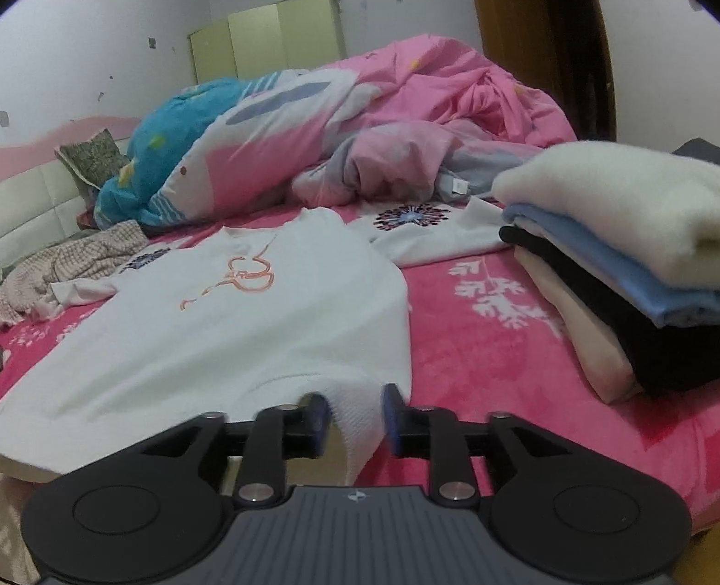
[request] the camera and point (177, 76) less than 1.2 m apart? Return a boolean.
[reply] false
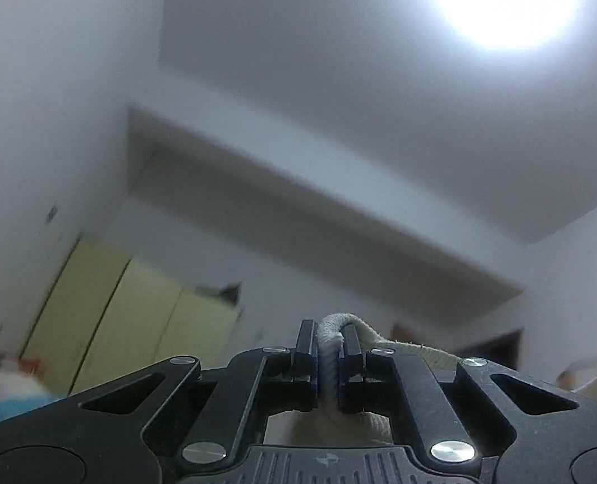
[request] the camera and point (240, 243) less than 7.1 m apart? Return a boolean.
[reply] true
